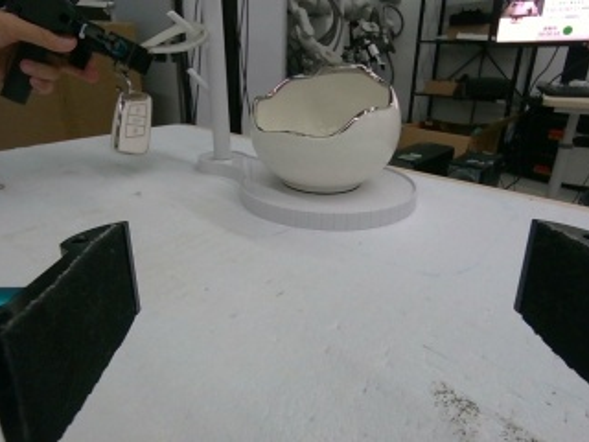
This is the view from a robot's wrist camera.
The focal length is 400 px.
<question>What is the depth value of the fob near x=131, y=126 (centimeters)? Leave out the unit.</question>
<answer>39.7</answer>
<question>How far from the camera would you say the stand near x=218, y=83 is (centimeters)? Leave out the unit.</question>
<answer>43.0</answer>
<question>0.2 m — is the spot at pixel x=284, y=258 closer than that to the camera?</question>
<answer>Nope</answer>
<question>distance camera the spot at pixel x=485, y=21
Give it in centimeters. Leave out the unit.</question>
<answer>258.7</answer>
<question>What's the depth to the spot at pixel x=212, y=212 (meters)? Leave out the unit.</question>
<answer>0.347</answer>
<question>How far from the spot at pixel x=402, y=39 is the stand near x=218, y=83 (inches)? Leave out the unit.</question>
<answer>119.0</answer>
